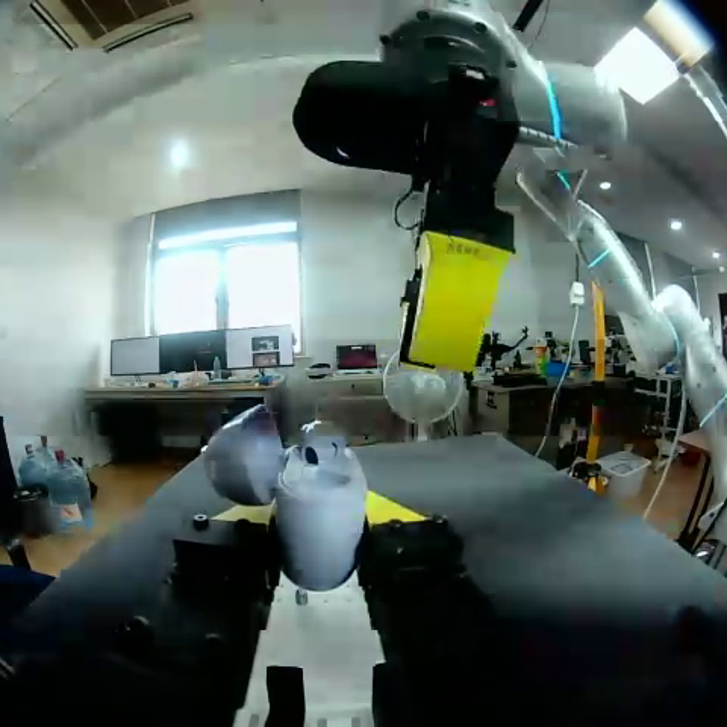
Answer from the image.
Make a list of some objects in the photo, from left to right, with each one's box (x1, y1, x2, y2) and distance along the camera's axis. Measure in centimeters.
1. office desk: [83, 379, 286, 462], 274.5 cm
2. computer monitor: [109, 336, 161, 376], 251.9 cm
3. computer monitor: [159, 330, 229, 374], 252.6 cm
4. computer monitor: [226, 324, 294, 370], 251.6 cm
5. computer monitor: [336, 344, 379, 371], 260.0 cm
6. white electric fan: [383, 353, 465, 441], 111.5 cm
7. office desk: [470, 371, 630, 451], 129.4 cm

